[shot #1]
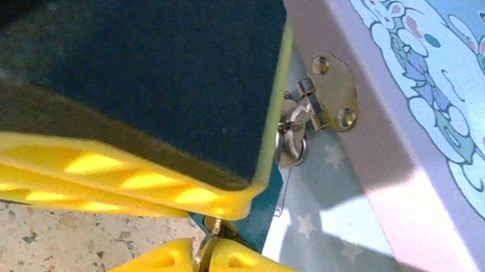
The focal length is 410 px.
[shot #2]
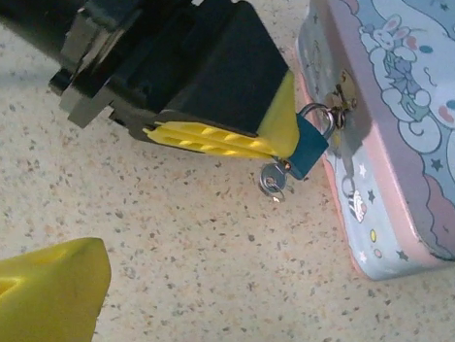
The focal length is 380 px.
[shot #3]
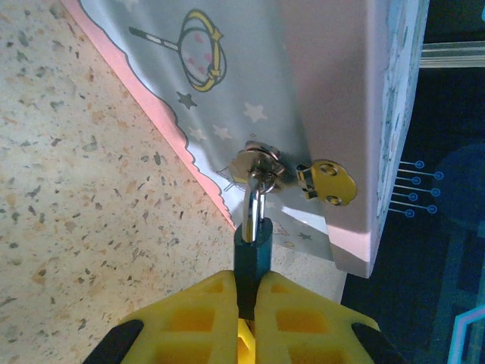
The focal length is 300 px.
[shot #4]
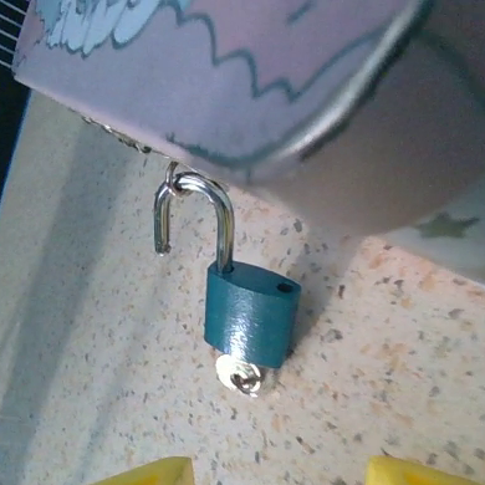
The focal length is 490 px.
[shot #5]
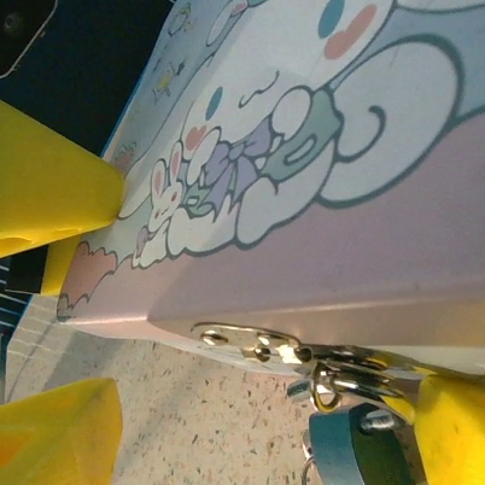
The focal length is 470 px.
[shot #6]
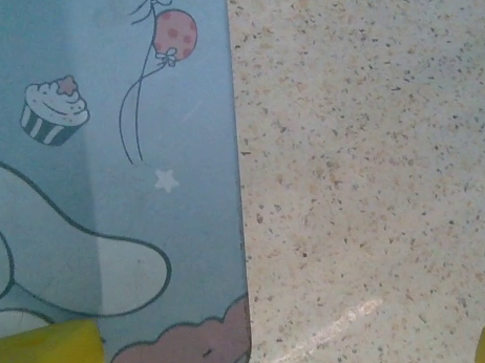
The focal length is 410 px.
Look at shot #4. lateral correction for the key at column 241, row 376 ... left
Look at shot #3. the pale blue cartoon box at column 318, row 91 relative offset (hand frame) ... 0.5in right, 2.4in up and 0.3in back
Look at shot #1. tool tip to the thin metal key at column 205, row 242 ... 0.3in
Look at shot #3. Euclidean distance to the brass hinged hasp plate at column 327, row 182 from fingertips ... 1.7in
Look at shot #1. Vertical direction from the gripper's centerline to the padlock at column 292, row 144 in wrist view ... up
